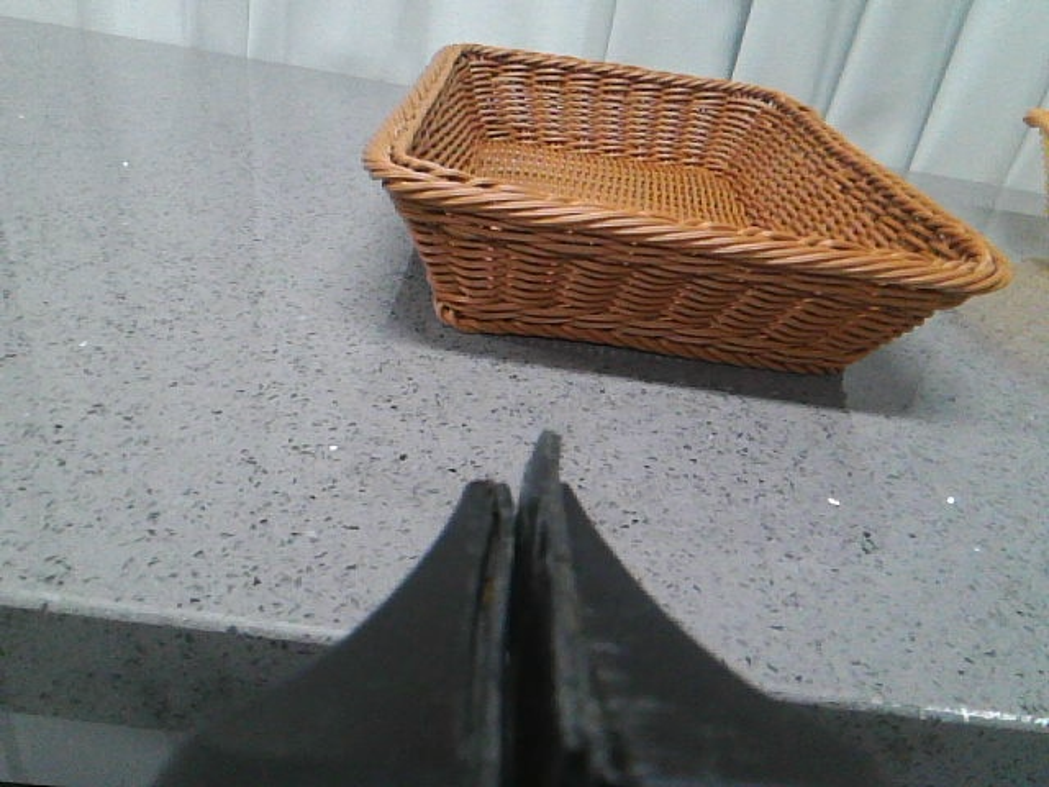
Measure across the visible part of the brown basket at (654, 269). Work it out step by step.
Actual size ≈ 23.3 cm
Edge pixels: (372, 175), (1003, 254)
Size in pixels = √((1003 − 372)² + (254 − 175)²) = 636 px
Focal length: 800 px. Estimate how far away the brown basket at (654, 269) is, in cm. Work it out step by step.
Distance = focal length × actual size / size in pixels = 800 × 23.3 / 636 = 29.3 cm
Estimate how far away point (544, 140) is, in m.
0.570
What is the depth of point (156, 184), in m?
0.416
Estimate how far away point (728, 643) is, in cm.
20.0
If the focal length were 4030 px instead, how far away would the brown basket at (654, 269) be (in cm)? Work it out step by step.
Distance = focal length × actual size / size in pixels = 4030 × 23.3 / 636 = 147.6 cm
